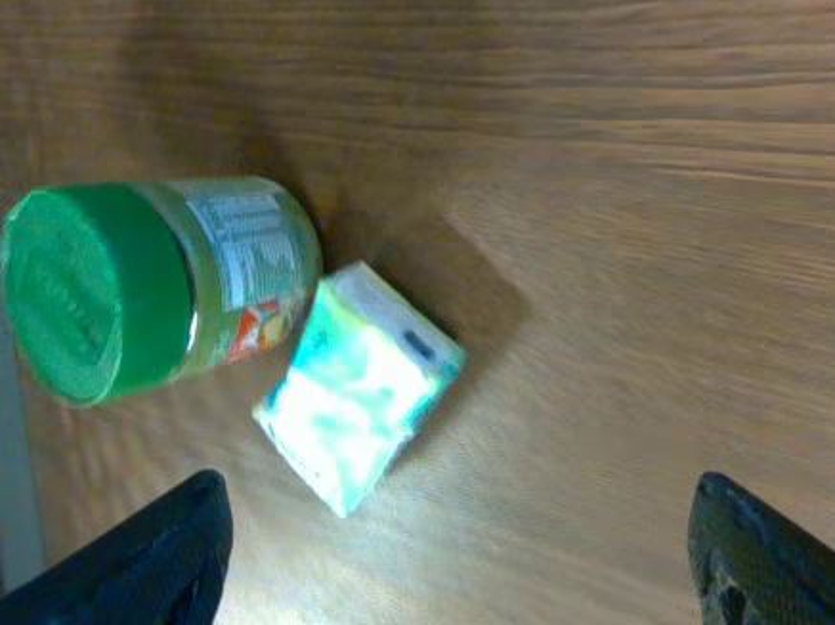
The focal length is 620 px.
### Please work out how wide the teal packet is. Answer in inches. No need to be exact. Leave out the unit.
2

### Estimate the camera's range to the teal packet. Answer in inches. No need to be exact. Leave out the unit.
8

### Check whether the width of the jar is under 1 inch. Answer yes or no.
no

